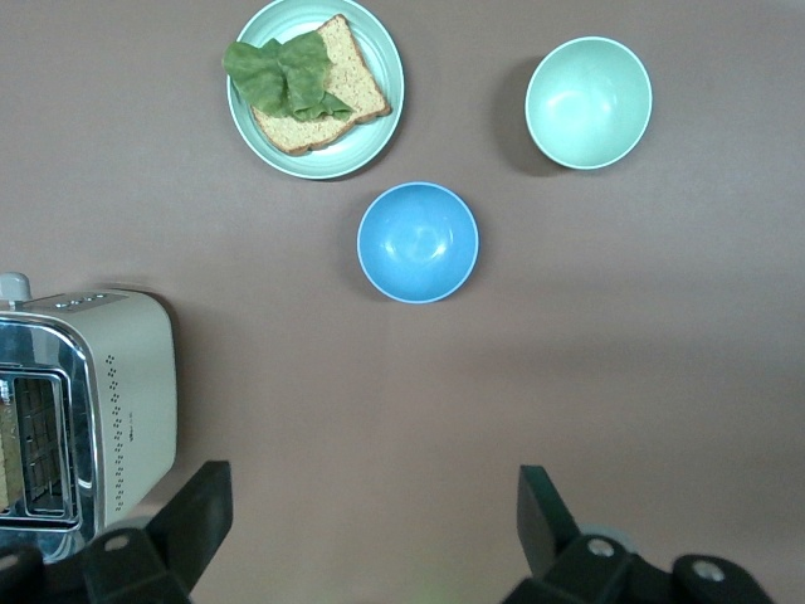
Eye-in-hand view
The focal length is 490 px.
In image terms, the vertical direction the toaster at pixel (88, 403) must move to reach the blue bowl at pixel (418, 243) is up.
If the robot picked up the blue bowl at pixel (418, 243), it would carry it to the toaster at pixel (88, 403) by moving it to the left in the frame.
